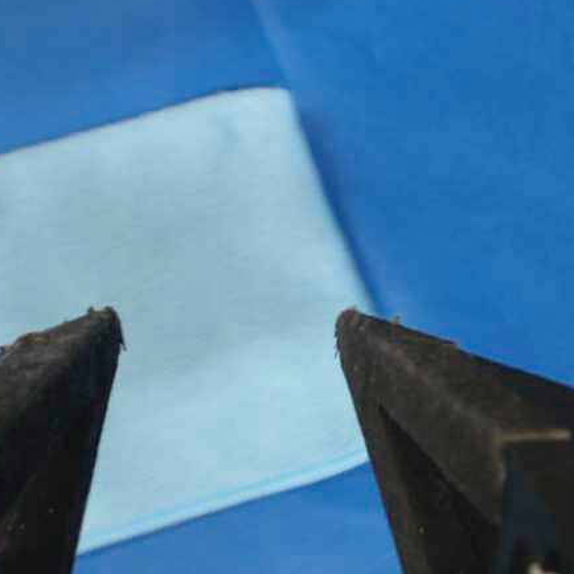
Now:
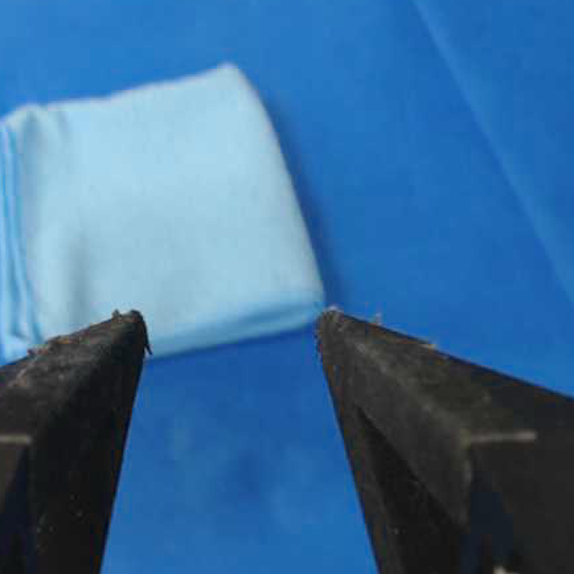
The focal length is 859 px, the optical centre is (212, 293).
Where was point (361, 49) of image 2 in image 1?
[168, 44]
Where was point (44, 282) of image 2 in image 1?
out of view
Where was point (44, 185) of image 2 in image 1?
out of view
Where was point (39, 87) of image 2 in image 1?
out of view
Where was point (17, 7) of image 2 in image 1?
out of view
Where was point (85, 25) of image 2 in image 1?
out of view
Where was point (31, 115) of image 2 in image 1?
out of view
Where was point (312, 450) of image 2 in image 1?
out of view
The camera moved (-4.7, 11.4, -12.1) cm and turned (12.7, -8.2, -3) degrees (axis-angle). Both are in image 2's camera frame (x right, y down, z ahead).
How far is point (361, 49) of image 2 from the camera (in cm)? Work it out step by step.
Same point in image 1: (168, 44)
Lens distortion: small
With the camera's turn undone = (168, 44) rotated by (-12.7, 8.2, 3) degrees = (299, 242)
Parallax in y = 242 - 49 = 193 px
Pixels from centre = 242 - 293 = -51 px
Depth = (focal length × move down - pixels from centre × move ahead) / parallax = (859 × 11.4 - (-51) × (-12.1)) / 193 = (9792.6 - 617.1) / 193 = 9175.5 / 193 = 47.5 cm
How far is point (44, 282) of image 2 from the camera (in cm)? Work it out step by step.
Same point in image 1: out of view, so can't triangulate
Estimated depth ≈ 40.0 cm
